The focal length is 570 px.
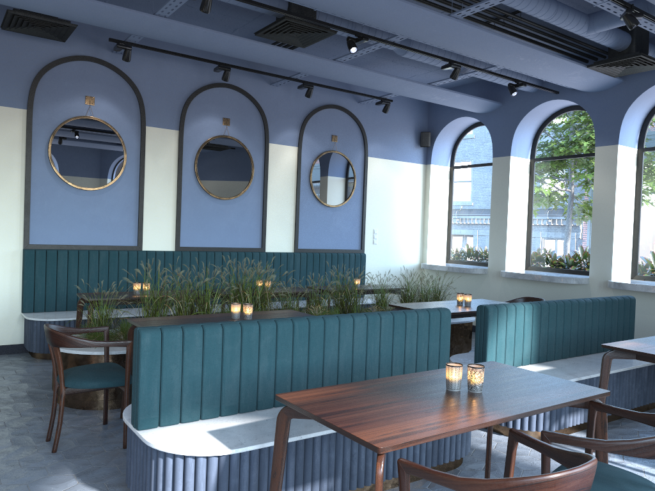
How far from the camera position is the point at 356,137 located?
8.84 meters

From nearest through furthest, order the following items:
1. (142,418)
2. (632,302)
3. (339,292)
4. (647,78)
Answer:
(142,418) → (632,302) → (339,292) → (647,78)

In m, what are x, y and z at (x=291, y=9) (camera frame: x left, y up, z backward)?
(0.35, 2.30, -5.53)

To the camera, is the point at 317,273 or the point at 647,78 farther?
the point at 317,273

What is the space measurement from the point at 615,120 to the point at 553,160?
4.30 ft

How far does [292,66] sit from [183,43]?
1.30m

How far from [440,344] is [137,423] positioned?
6.91 ft

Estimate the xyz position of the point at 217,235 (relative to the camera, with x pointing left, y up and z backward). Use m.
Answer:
(1.46, 0.13, -7.57)

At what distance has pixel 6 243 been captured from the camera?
6151mm

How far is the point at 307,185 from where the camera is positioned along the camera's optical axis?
835 cm

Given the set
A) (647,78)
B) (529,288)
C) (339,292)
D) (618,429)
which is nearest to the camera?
(618,429)

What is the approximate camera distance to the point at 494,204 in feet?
28.0

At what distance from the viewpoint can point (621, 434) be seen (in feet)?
14.2

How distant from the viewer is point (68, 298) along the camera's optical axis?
6.46 metres

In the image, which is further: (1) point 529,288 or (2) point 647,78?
(1) point 529,288

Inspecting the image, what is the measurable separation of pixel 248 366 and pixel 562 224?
252 inches

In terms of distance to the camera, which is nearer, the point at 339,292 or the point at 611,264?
the point at 339,292

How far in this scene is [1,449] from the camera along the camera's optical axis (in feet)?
11.9

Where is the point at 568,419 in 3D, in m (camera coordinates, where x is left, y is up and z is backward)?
(-1.78, -1.29, -4.20)

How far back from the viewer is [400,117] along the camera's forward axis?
9338mm

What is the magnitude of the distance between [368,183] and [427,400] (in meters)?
6.77

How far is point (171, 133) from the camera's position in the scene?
23.4 feet

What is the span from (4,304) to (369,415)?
5406mm
